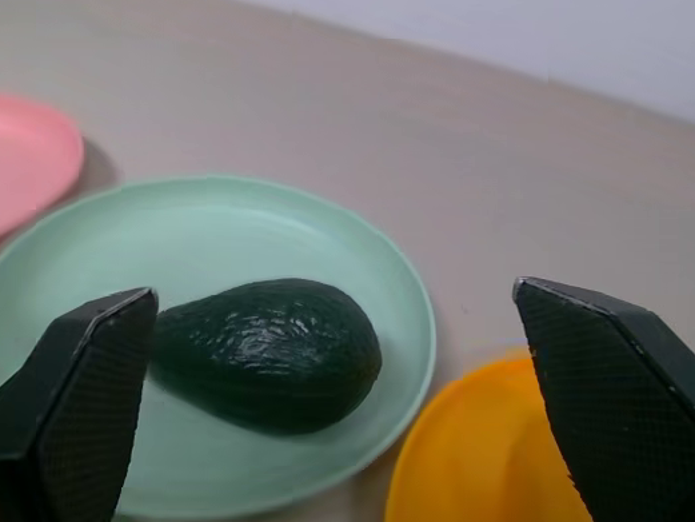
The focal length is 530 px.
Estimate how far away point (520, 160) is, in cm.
38.7
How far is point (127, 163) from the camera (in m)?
0.334
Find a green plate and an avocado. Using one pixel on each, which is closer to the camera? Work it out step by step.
Green plate: at (199, 239), depth ≈ 27.2 cm
Avocado: at (270, 353), depth ≈ 17.6 cm
Depths: 17.6 < 27.2
Closer: avocado
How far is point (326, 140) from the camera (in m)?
0.384
